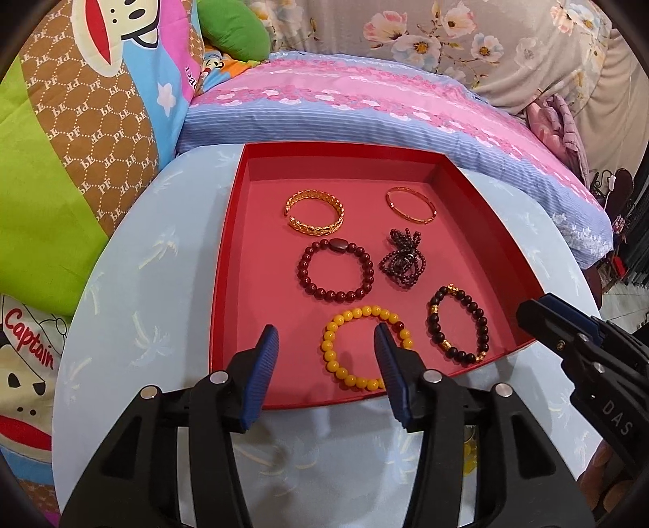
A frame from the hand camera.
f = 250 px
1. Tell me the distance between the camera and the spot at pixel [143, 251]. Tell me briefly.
Its depth is about 194 millimetres.
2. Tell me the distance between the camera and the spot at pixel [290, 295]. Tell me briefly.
Its depth is about 184 millimetres.
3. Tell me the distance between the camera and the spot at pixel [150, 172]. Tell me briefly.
Its depth is about 265 millimetres.
